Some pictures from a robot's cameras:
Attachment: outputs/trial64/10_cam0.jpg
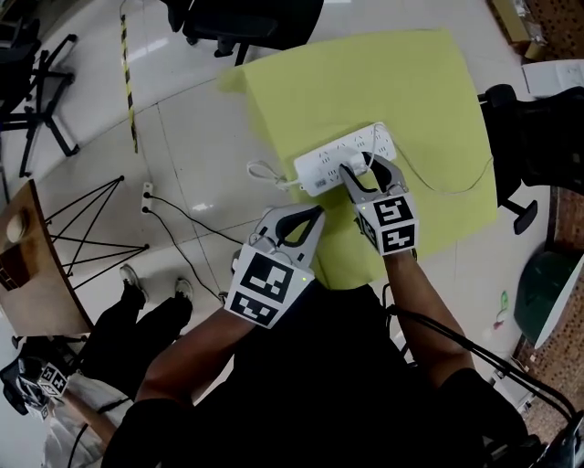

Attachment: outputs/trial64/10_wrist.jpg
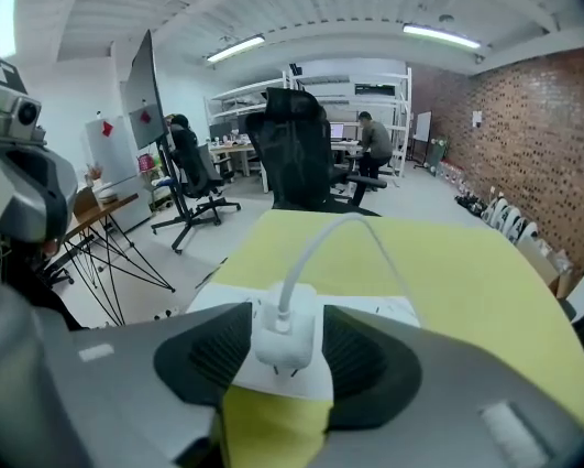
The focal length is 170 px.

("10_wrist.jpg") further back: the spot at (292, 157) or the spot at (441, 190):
spot at (441, 190)
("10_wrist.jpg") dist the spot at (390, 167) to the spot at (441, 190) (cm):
152
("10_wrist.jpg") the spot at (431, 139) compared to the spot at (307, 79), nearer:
spot at (307, 79)
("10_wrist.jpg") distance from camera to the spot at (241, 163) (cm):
349
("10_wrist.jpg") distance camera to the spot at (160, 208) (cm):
231
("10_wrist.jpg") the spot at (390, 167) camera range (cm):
360
